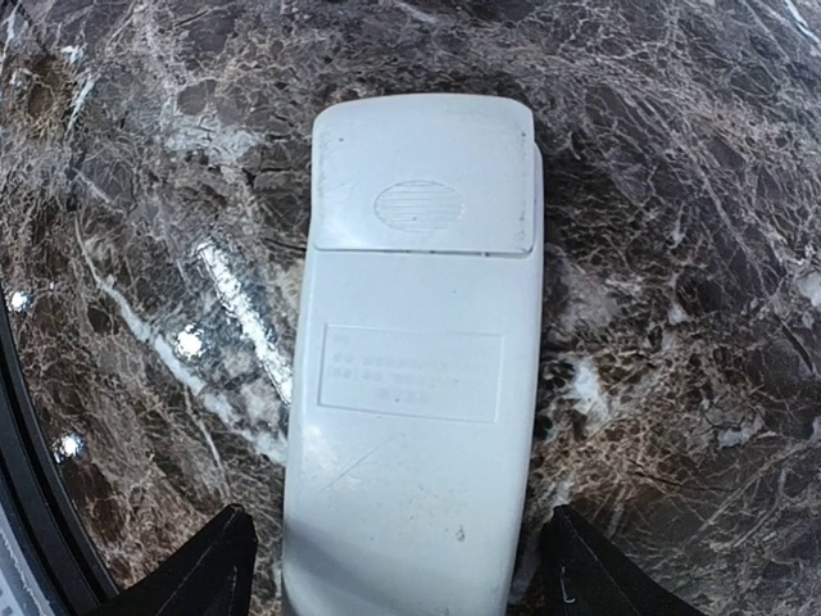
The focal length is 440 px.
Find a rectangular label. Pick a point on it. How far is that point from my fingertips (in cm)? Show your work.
Where the fingertips would meet: at (400, 532), depth ≈ 9.4 cm
Rectangular label: at (377, 371), depth ≈ 9.1 cm
Ahead = object depth − fingertip depth = 9.1 − 9.4 = -0.3 cm
Right of the fingertips ≈ -0.5 cm
Down from the fingertips ≈ -3.9 cm
Distance = √(ahead² + right² + down²) = √((-0.3)² + (-0.5)² + (-3.9)²) = 3.9 cm
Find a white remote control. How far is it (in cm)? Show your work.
Position in the image: (417, 366)
Edges: (297, 348), (536, 367)
Span in pixels = √((536 − 297)² + (367 − 348)²) = 240 px
True span ≈ 5.1 cm
Distance = focal length × true span / span in pixels = 440 × 5.1 / 240 = 9.3 cm
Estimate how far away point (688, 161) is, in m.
0.101
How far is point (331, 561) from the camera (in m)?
0.084
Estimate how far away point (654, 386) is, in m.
0.096
